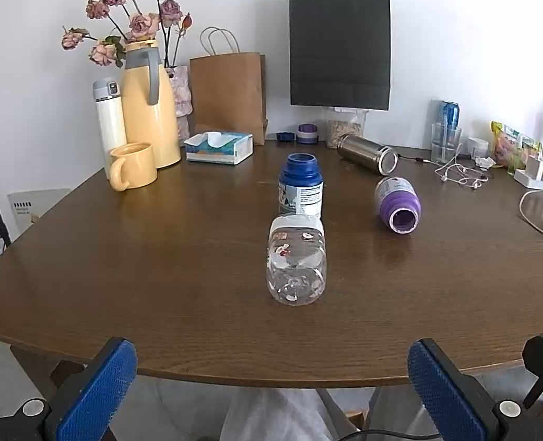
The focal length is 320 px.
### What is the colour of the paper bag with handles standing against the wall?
The paper bag is brown.

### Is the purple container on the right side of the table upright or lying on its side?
The purple container is lying on its side.

### Camera-to-yellow mug at (132, 166) range?
593mm

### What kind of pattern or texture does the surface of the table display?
A dark wood grain

